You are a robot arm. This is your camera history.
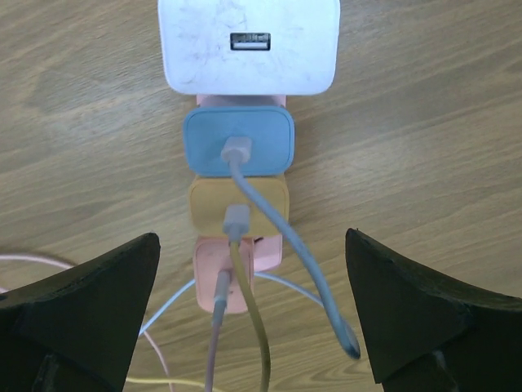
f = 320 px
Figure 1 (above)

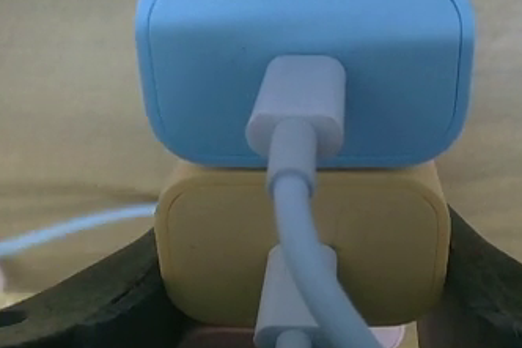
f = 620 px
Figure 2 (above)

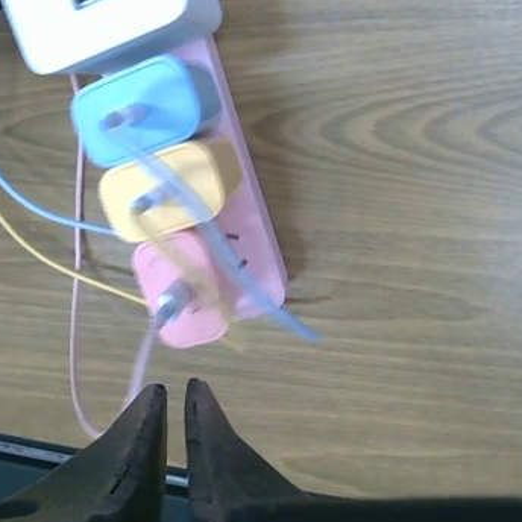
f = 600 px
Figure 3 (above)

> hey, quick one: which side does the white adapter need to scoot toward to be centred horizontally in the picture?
Right.
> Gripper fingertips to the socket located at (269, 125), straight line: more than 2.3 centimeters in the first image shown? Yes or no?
Yes.
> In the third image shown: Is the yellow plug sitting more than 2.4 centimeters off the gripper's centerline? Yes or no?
No.
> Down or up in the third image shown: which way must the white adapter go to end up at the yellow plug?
Down.
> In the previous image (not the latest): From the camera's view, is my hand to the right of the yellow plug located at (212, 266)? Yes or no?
Yes.
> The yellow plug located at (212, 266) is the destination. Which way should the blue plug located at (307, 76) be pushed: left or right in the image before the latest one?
Left.
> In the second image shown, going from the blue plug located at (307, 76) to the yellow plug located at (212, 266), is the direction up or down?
Down.
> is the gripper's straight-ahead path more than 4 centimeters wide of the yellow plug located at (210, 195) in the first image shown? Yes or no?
No.
